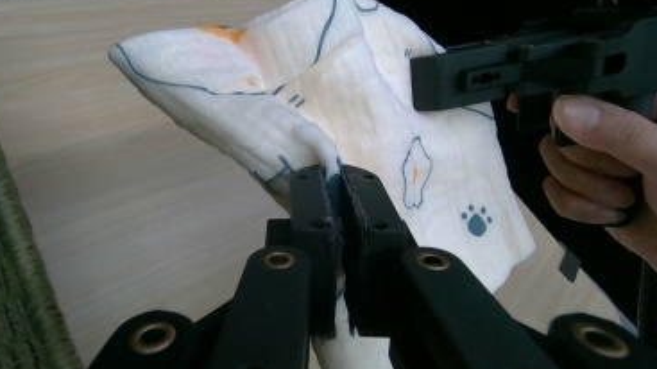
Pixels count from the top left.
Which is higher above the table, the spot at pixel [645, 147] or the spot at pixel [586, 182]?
spot at pixel [645, 147]
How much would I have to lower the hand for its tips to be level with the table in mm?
198
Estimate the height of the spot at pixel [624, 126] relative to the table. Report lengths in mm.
228
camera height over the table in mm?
284
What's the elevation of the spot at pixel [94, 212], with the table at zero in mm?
0
